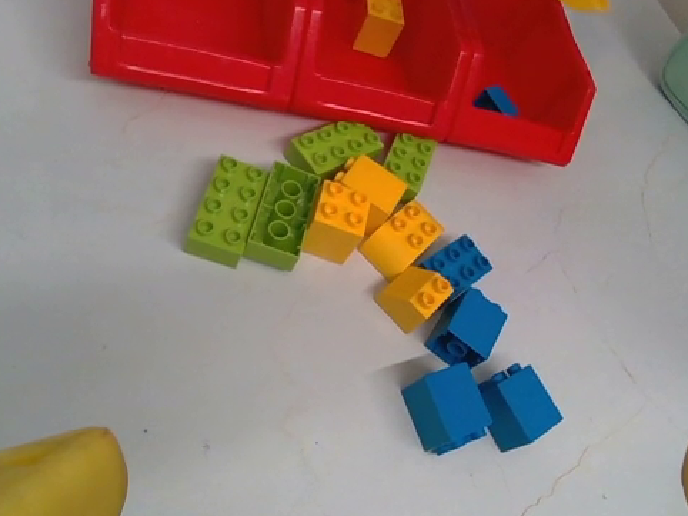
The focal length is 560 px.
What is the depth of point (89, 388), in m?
0.271
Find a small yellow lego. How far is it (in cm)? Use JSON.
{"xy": [384, 22], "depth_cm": 44.8}
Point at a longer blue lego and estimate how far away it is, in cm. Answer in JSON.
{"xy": [467, 332], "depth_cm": 34.4}
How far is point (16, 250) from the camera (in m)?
0.286
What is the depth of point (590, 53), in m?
0.637
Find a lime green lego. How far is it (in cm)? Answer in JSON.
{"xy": [216, 239], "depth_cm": 31.4}
